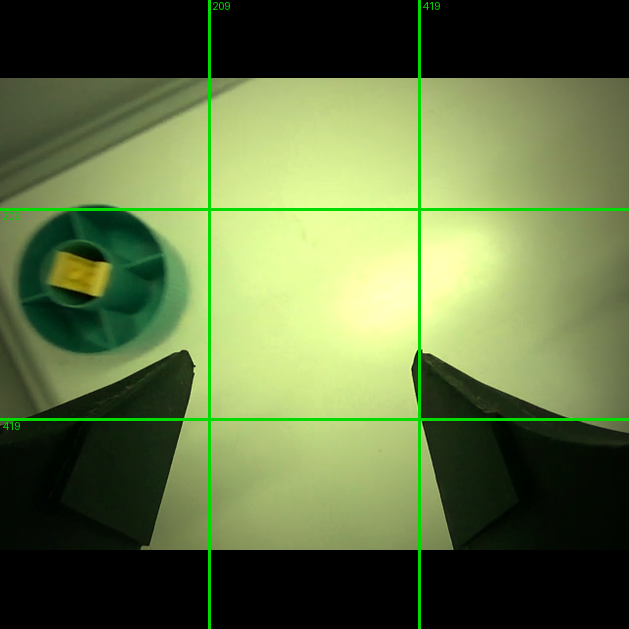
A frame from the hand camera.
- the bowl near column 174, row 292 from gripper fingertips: 283 mm.
